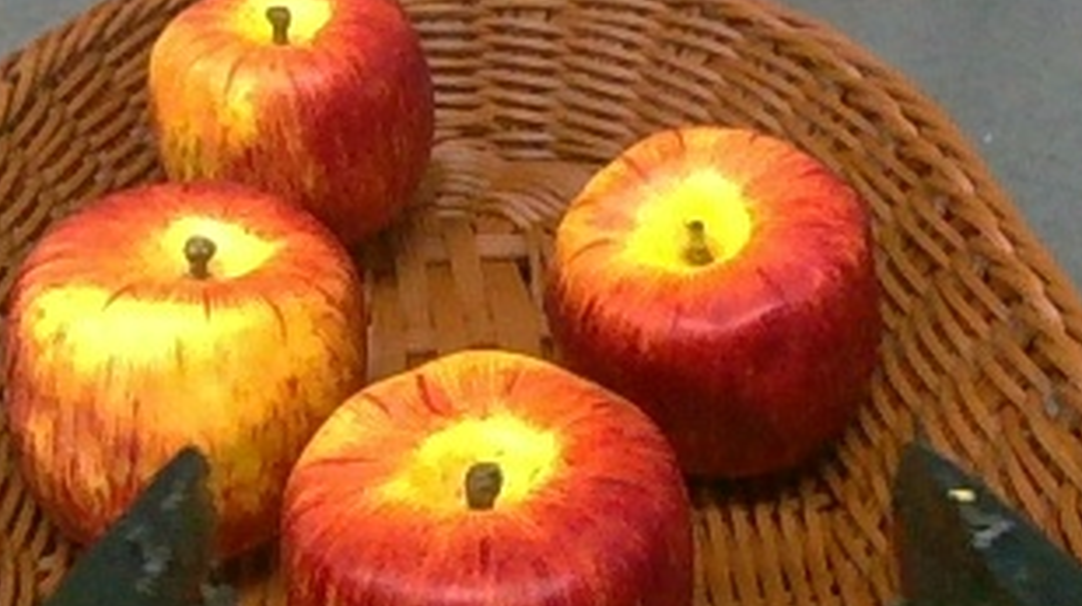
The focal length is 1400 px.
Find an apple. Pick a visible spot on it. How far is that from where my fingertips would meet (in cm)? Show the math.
Where the fingertips would meet: at (520, 465), depth ~ 10.2 cm
Apple: at (488, 527), depth ~ 20.3 cm
Forward = object depth - fingertip depth = 20.3 - 10.2 = 10.1 cm
Right of the fingertips ~ 0.4 cm
Down from the fingertips ~ 3.0 cm
Straight-line distance = sqrt(forward**2 + right**2 + down**2) = sqrt(10.1**2 + 0.4**2 + 3.0**2) = 10.5 cm
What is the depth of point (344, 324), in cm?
26.4
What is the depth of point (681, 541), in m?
0.212
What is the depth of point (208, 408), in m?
0.244
